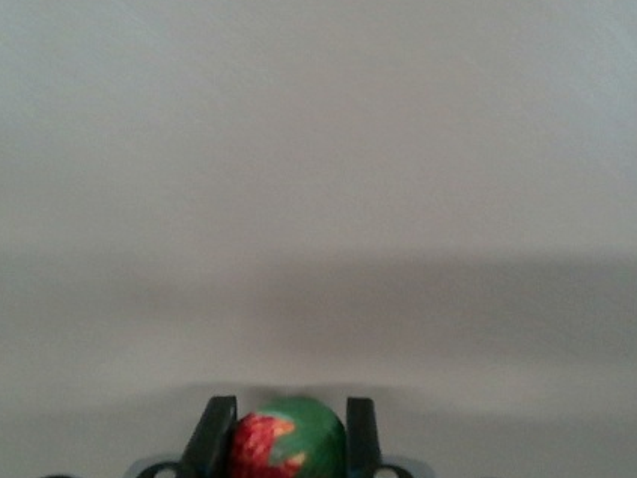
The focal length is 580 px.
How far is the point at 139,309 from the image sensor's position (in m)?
0.166

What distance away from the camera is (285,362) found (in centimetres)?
16.9

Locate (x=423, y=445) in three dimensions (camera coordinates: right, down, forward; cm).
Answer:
(3.1, 6.1, 17.2)

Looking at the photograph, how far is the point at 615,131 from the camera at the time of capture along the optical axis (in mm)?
159

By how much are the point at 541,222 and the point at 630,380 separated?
0.179 ft

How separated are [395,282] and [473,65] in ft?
0.209

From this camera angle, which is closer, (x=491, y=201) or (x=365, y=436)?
(x=365, y=436)

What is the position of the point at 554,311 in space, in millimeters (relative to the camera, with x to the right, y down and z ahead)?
(68, 21, 166)

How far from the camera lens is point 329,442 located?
0.469ft

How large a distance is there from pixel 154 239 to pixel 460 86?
9.4cm

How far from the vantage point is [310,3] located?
155 mm

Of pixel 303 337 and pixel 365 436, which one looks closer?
pixel 365 436

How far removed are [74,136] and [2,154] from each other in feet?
0.068

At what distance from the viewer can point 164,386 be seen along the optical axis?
169 mm

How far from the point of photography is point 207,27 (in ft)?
0.512

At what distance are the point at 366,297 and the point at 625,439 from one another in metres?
0.088

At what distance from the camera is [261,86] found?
0.158 metres

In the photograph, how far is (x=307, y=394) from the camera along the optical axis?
0.170 meters

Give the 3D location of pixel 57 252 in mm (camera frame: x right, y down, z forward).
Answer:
(-73, 4, 164)
